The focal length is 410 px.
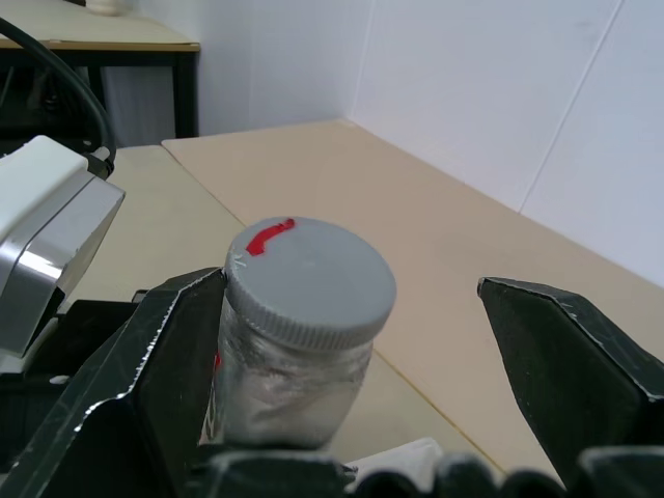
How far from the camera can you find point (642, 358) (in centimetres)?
6.2

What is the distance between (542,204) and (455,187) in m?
0.134

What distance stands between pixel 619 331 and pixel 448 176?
0.681 metres

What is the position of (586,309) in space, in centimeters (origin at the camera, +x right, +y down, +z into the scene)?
(4.6, 1.1, 7.1)

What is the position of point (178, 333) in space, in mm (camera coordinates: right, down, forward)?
(-25, 14, 69)

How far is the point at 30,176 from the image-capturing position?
10.1 cm

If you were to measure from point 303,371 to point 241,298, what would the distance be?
0.021 meters

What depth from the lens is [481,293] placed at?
9.9 cm

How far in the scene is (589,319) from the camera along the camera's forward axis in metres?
0.069

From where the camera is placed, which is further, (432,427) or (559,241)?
(559,241)

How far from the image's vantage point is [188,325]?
2.87 inches

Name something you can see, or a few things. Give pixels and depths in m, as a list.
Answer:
- grey lid (308, 277): 0.096 m

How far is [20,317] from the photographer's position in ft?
0.335

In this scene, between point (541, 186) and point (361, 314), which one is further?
point (541, 186)

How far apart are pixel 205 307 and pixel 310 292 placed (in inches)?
0.91

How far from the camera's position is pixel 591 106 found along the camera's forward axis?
54.2 centimetres

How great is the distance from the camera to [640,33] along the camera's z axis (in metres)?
0.488

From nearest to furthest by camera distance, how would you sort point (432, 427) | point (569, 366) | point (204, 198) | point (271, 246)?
point (569, 366) < point (271, 246) < point (432, 427) < point (204, 198)
